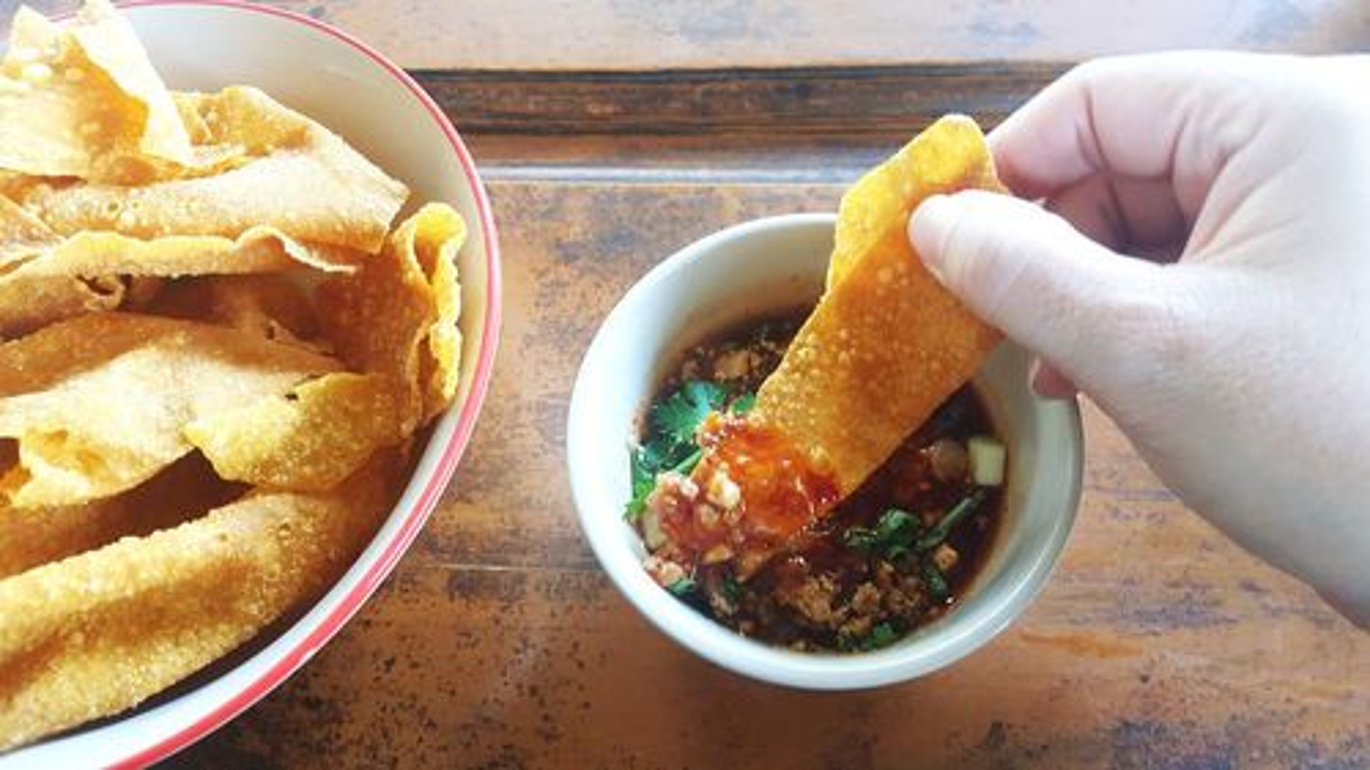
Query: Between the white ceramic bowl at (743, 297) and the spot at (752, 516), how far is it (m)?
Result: 0.053 m
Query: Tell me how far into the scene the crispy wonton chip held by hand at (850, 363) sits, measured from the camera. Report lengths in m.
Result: 0.376 m
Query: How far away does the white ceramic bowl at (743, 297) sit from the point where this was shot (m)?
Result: 0.407 m
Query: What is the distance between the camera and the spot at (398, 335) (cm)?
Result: 38.1 cm
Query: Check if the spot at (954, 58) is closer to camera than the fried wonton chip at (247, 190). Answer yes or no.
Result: no
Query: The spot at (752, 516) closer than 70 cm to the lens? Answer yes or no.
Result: yes
